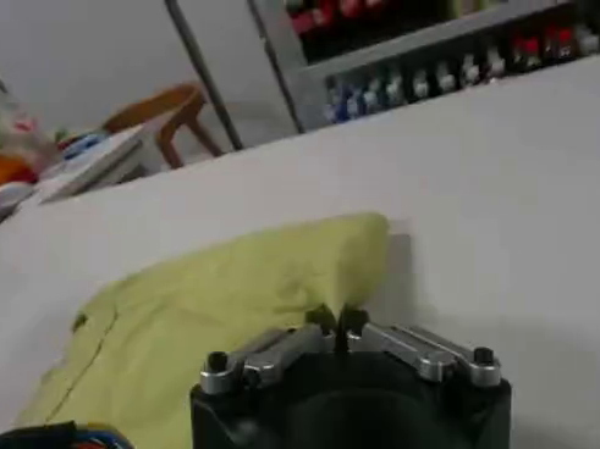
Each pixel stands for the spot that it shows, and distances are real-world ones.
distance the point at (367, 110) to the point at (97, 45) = 1.53m
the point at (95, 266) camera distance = 0.45m
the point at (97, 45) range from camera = 2.05m
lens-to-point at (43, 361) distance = 0.34m
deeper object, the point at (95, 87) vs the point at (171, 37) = the point at (95, 87)
